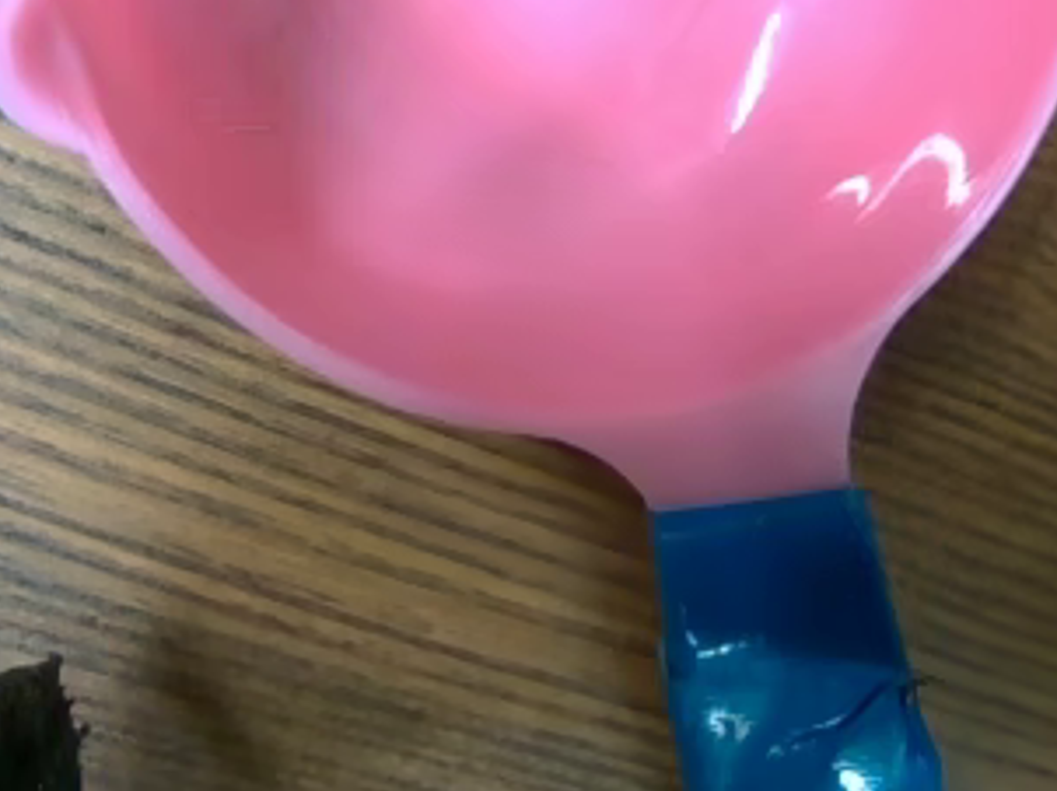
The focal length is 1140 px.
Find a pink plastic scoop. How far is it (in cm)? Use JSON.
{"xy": [537, 15], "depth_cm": 10.2}
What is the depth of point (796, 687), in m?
0.10
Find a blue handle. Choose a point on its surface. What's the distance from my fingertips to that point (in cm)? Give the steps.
Where the fingertips would meet: pixel (603, 742), depth ≈ 9.5 cm
Blue handle: pixel (810, 761), depth ≈ 9.9 cm
Ahead = object depth − fingertip depth = 9.9 − 9.5 = 0.4 cm
Right of the fingertips ≈ 1.8 cm
Down from the fingertips ≈ 0.3 cm
Total distance = √(ahead² + right² + down²) = √(0.4² + 1.8² + 0.3²) = 1.9 cm
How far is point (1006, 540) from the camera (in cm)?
12.5
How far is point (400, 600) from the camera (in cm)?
11.3
